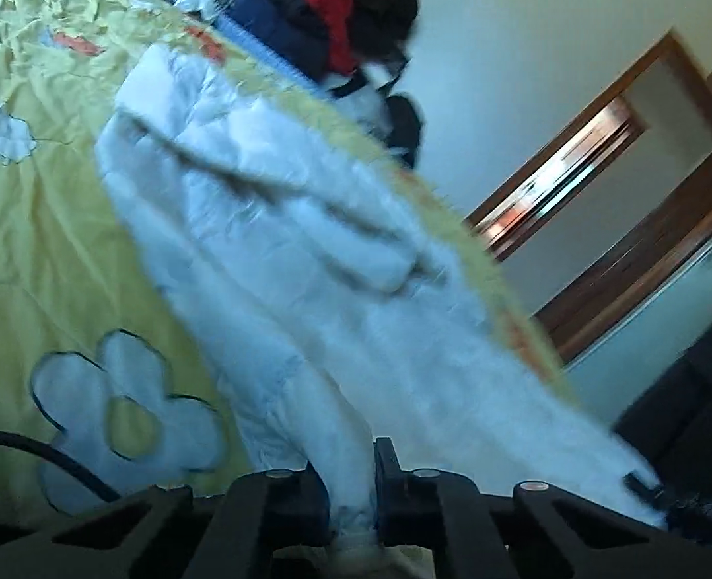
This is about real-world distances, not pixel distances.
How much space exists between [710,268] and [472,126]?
1428 millimetres

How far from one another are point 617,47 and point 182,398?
9.128ft

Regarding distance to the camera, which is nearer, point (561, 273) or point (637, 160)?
point (637, 160)

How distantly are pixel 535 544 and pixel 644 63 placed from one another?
290.4 centimetres

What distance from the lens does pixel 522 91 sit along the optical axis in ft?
7.644

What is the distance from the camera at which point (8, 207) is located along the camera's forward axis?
229 mm

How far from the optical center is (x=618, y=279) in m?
2.417

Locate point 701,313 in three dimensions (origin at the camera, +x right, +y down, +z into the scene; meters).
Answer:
(1.188, 0.057, 1.398)

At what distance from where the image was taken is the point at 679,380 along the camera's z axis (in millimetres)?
756

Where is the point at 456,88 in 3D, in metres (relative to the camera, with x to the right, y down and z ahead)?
(0.512, -1.042, 2.373)

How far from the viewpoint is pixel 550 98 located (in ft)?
7.620

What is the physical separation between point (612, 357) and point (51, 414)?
1.783 meters

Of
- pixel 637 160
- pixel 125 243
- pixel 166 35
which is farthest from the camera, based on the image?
pixel 637 160

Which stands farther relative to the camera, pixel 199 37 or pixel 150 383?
pixel 199 37

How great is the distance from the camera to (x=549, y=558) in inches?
2.69

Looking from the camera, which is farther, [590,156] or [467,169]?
[590,156]

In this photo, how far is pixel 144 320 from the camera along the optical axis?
25.7 cm

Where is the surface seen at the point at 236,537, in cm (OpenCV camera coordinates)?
(-2.0, 4.0, 7.2)

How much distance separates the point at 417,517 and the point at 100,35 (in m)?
0.616

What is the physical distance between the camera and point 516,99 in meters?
2.353

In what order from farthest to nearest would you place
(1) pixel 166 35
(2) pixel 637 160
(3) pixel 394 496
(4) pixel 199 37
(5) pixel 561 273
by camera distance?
(5) pixel 561 273 > (2) pixel 637 160 > (4) pixel 199 37 > (1) pixel 166 35 > (3) pixel 394 496

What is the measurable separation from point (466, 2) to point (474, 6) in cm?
4.3

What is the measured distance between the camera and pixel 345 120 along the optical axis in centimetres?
112.3
